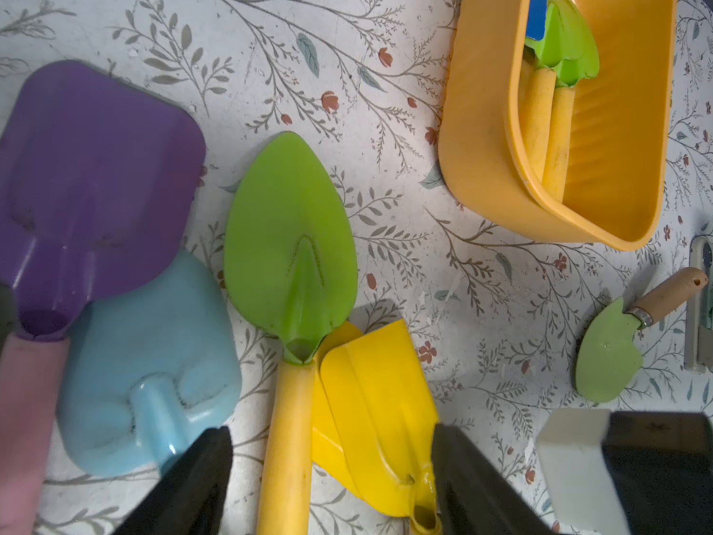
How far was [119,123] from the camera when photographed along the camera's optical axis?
122 mm

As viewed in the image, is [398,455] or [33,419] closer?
[33,419]

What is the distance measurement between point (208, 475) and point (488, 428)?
8.74 inches

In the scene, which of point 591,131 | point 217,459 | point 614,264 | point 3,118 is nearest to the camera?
point 217,459

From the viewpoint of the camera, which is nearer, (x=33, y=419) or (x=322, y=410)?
(x=33, y=419)

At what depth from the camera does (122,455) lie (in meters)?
0.118

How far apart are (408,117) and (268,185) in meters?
0.114

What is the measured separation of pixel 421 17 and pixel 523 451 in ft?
1.011

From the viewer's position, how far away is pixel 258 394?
0.534 feet

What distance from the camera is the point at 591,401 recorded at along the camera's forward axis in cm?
31.5

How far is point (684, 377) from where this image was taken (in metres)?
0.417

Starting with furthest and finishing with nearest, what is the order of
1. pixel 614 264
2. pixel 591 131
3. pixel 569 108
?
pixel 614 264, pixel 591 131, pixel 569 108

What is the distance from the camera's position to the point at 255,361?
0.163 m

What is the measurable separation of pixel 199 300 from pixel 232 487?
88 millimetres

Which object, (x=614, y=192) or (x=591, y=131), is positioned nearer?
(x=614, y=192)

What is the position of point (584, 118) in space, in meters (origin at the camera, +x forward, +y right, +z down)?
(0.296, 0.194, -0.121)

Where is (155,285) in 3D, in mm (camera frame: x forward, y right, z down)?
(127, -85, 7)

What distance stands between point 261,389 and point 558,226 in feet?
0.610

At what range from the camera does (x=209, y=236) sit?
0.151 metres

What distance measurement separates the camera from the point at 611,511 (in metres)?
0.130

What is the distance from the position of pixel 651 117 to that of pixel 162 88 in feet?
1.090

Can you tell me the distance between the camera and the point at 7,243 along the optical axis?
0.096 m

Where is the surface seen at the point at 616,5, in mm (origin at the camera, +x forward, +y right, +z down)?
(289, 216, -207)
